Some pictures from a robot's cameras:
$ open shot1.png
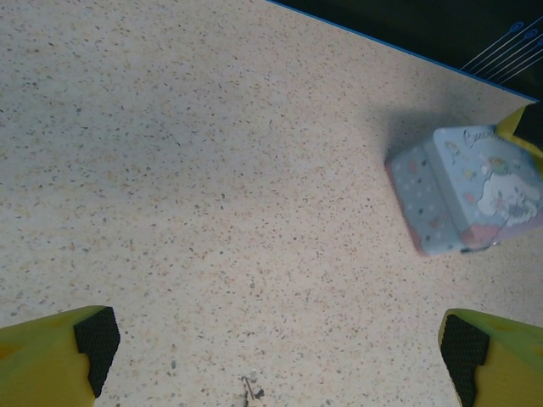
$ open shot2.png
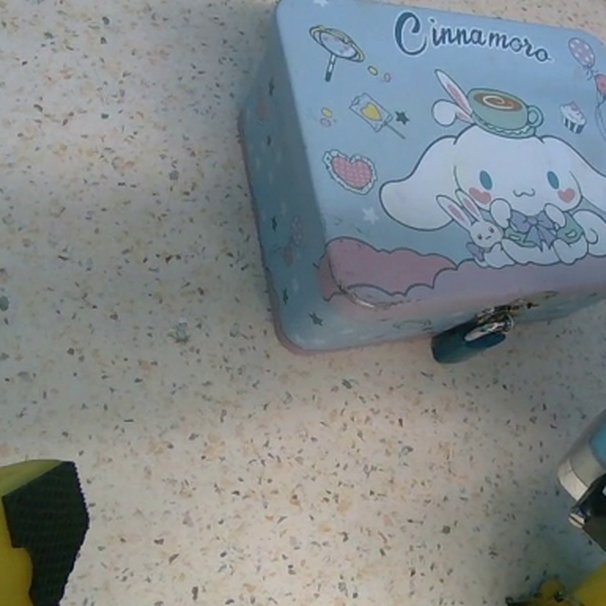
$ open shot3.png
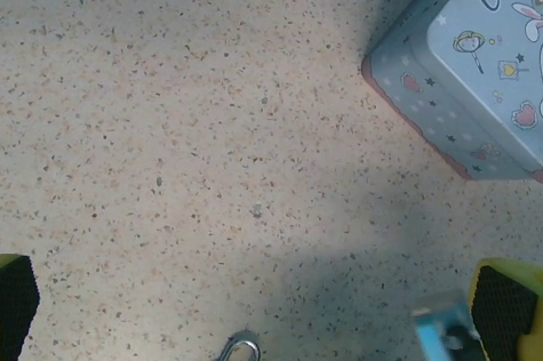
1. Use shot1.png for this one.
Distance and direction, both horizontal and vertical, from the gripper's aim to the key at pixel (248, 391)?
0.8 inches to the left; 6.9 inches down
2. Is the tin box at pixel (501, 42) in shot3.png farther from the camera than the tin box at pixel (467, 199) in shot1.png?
No
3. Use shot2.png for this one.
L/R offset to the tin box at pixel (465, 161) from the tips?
1.3 inches to the right
